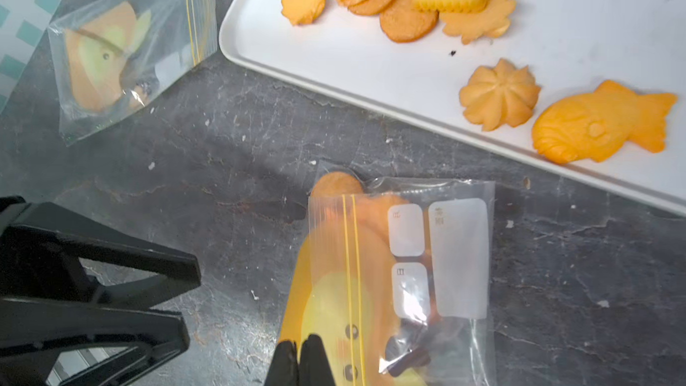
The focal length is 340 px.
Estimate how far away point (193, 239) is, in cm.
29.2
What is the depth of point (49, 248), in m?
0.149
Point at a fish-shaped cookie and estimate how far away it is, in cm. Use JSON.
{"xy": [584, 127], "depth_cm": 18.0}
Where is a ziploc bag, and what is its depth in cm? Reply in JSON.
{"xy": [390, 290], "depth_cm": 19.5}
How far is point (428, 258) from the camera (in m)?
0.194
